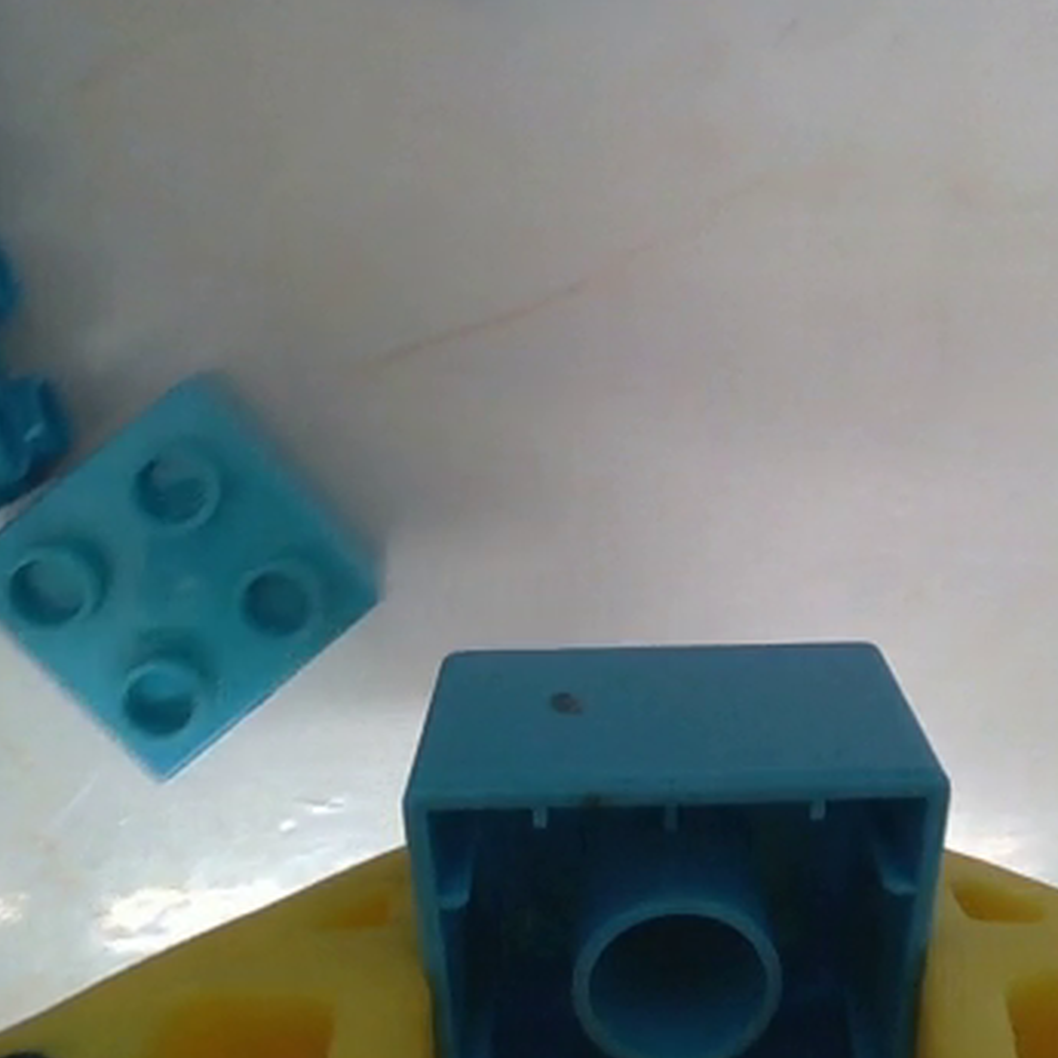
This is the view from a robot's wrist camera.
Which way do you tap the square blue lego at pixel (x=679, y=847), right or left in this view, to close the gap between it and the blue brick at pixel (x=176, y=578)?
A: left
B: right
A
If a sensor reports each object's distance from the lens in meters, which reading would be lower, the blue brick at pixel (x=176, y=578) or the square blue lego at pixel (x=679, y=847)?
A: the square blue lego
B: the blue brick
A
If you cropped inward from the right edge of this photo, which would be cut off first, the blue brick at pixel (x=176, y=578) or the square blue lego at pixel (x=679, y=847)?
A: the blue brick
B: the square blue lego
B
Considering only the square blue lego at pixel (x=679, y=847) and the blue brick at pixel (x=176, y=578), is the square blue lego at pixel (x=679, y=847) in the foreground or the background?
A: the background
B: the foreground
B
